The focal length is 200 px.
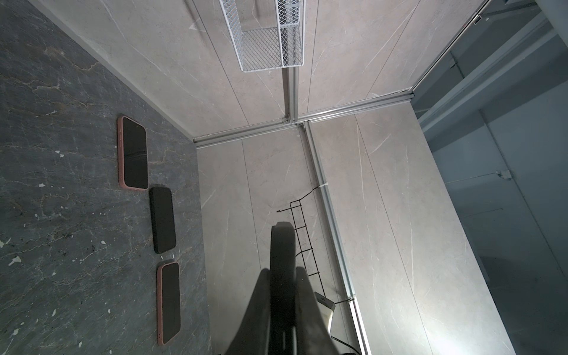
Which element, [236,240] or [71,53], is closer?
[71,53]

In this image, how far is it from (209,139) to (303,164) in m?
0.409

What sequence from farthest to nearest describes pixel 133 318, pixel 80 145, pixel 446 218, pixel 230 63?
pixel 446 218
pixel 230 63
pixel 133 318
pixel 80 145

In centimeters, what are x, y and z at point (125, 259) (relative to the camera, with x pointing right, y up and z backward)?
(-30.1, -16.0, -38.0)

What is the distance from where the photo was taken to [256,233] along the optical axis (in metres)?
0.775

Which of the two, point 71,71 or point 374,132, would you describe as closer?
point 71,71

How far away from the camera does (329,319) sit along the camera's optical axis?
245 millimetres

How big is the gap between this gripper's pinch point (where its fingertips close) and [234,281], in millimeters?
744

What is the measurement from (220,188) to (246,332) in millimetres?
811

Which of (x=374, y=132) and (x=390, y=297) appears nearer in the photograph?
(x=390, y=297)

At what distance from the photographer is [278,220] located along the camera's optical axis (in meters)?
0.781

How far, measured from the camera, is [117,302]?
34.7cm

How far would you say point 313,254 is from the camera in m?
0.732

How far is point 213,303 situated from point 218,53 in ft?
2.502

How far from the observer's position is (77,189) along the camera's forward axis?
31.7cm

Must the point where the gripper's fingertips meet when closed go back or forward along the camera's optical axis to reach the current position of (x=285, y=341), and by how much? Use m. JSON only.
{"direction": "back", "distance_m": 0.027}

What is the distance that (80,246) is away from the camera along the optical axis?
11.98 inches

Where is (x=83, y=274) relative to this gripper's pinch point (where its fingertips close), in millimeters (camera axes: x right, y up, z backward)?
(-303, -99, -206)

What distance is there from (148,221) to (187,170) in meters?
0.262

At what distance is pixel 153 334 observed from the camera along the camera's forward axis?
0.412 metres

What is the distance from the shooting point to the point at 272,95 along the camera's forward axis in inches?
27.42

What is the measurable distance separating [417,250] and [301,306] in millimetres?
837

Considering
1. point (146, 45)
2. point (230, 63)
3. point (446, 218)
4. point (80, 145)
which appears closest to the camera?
point (80, 145)

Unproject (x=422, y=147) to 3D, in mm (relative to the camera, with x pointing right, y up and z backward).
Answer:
(571, 84, -815)

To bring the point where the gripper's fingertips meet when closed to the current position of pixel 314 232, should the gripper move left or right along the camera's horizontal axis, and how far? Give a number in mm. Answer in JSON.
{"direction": "right", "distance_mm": 120}

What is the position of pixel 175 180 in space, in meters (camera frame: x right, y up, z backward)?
(-0.330, -0.032, -0.607)

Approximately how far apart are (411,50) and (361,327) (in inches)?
33.45
